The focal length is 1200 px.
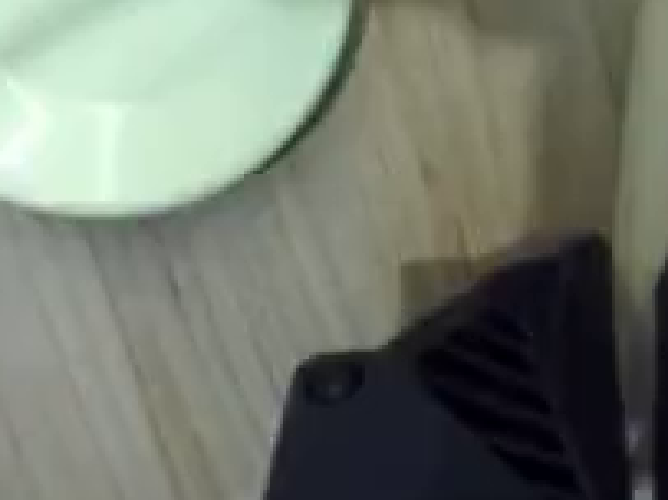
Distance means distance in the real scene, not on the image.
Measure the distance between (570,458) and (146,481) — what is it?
0.367ft

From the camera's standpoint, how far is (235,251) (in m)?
0.21

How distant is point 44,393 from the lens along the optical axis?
0.23 metres

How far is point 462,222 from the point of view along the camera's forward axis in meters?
0.21

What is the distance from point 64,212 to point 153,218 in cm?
1.5

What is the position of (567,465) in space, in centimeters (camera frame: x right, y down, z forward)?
(2.6, 2.4, 13.2)

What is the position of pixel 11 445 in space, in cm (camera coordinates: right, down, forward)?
(-5.3, 3.3, 22.9)

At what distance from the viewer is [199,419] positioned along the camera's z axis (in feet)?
0.73

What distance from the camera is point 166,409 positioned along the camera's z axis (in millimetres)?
223

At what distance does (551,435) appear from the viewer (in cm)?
13.7

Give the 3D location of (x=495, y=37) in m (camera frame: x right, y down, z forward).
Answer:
(0.026, -0.035, 0.197)

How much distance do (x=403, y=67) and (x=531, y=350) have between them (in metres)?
0.07

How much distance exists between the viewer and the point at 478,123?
20.1 centimetres

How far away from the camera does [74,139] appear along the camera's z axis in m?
0.20

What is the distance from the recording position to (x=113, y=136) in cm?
20.3

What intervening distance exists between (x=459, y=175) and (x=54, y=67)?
66 mm
